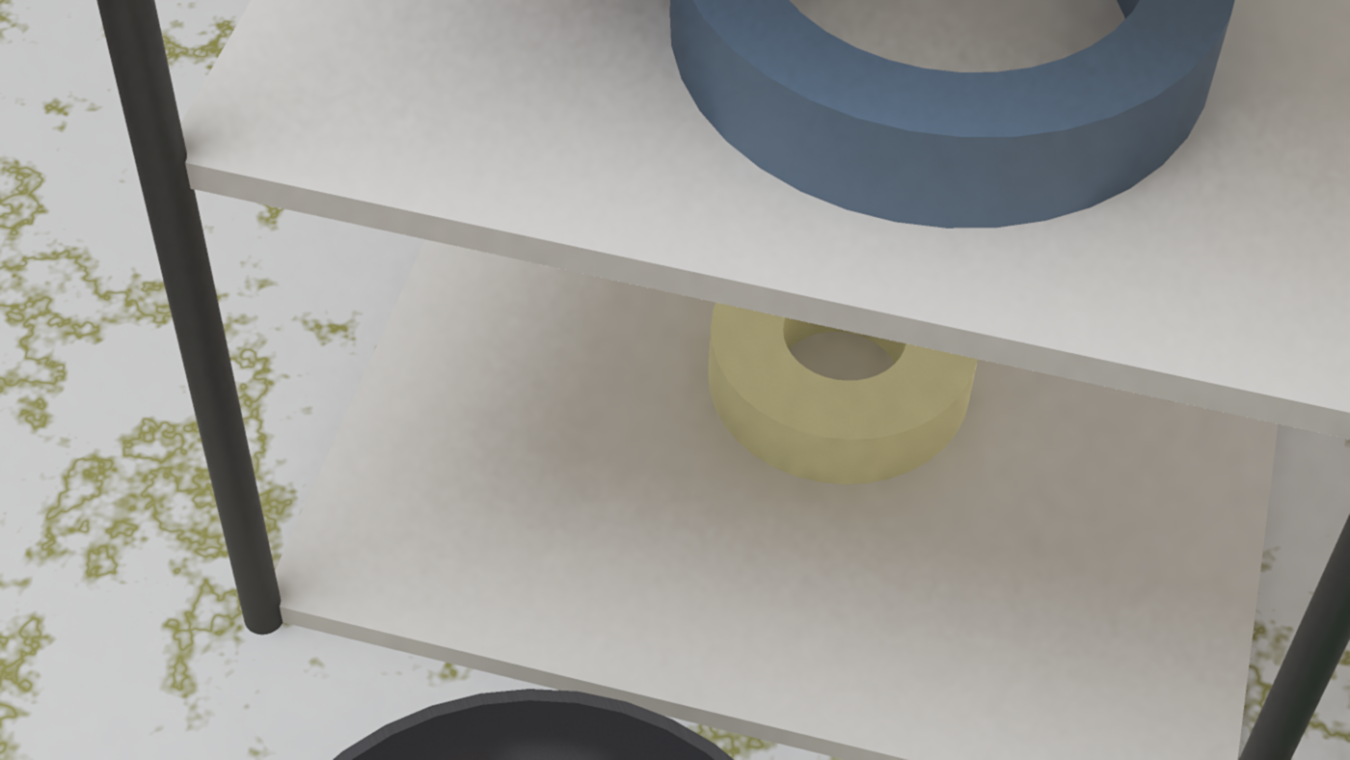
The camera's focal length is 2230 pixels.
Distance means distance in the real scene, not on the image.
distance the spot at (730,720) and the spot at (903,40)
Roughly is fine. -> 172 mm
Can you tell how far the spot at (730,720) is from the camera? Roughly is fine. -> 528 mm
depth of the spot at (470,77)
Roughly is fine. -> 438 mm
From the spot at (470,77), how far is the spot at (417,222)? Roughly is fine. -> 37 mm
